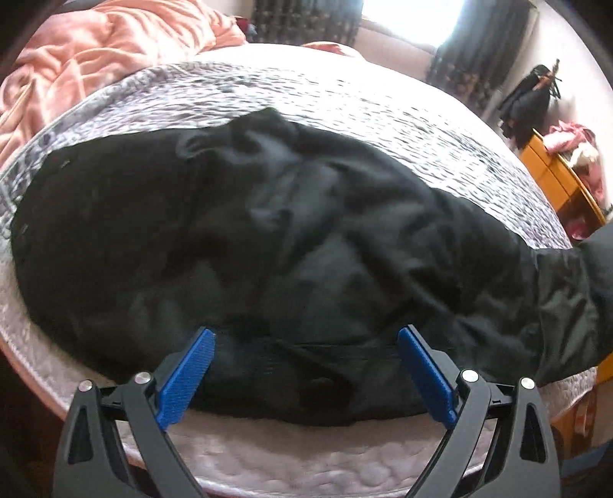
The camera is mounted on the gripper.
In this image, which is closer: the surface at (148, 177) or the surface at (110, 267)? surface at (110, 267)
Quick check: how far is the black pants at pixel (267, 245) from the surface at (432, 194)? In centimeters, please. 15.1
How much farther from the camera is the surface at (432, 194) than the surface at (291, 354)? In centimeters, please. 6.4
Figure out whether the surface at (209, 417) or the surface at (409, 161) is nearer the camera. surface at (209, 417)
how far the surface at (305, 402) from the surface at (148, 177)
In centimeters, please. 18.6
